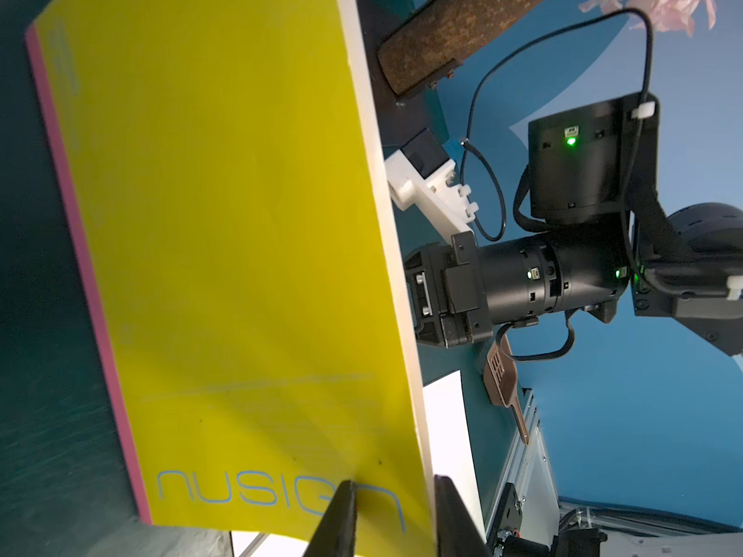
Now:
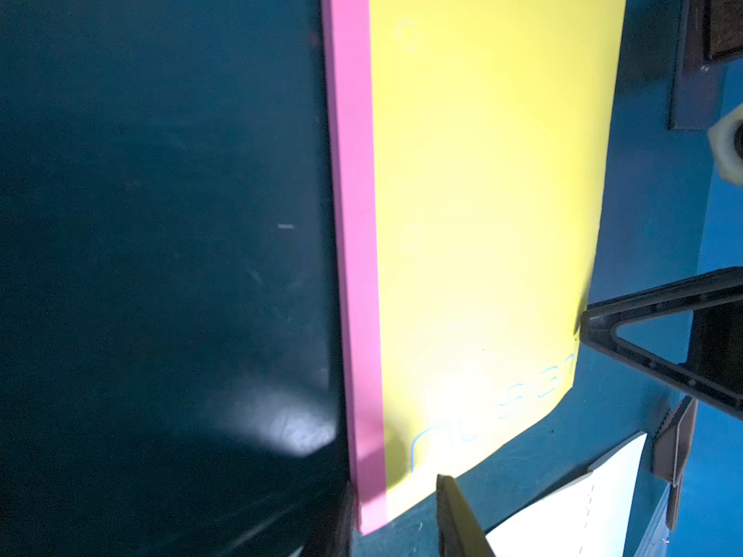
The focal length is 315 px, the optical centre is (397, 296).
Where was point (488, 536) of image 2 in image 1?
hidden
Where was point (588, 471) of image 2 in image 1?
hidden
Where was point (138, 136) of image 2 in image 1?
out of view
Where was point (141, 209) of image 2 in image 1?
out of view
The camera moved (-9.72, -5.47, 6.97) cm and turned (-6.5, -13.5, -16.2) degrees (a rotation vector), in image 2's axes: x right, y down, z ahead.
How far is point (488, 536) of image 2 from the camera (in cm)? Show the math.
Match in image 1: hidden, so can't triangulate
Estimated depth: about 15.2 cm
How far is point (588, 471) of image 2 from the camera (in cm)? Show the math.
Match in image 1: hidden, so can't triangulate
Estimated depth: about 23.0 cm
